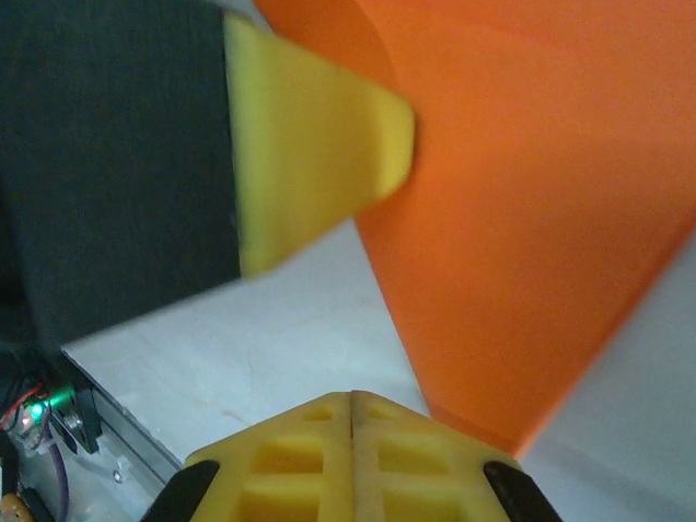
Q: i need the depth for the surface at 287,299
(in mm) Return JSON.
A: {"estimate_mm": 126}
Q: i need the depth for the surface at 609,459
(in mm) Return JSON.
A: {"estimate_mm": 82}
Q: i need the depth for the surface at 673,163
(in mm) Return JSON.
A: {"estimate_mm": 60}
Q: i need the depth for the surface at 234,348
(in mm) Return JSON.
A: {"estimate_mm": 154}
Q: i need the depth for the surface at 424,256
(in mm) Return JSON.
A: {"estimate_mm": 92}
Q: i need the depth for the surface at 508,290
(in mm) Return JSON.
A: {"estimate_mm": 83}
